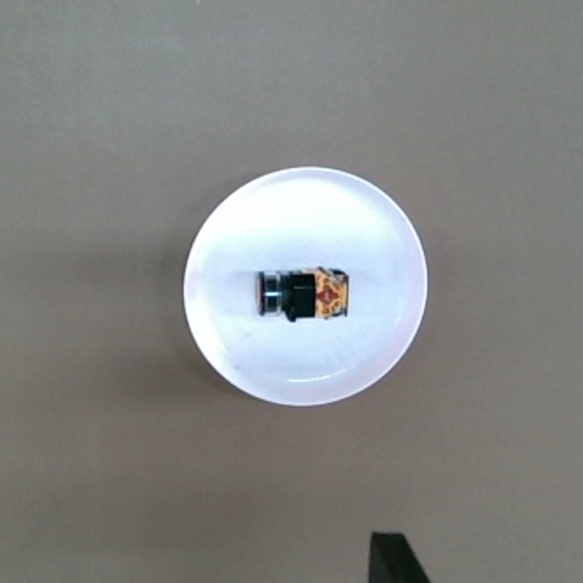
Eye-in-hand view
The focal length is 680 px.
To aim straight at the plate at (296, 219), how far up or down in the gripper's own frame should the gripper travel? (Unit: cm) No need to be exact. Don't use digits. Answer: up by eight centimetres
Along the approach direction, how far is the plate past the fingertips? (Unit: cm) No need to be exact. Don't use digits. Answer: thirty-seven centimetres
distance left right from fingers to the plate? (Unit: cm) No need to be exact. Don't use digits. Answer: right by seven centimetres
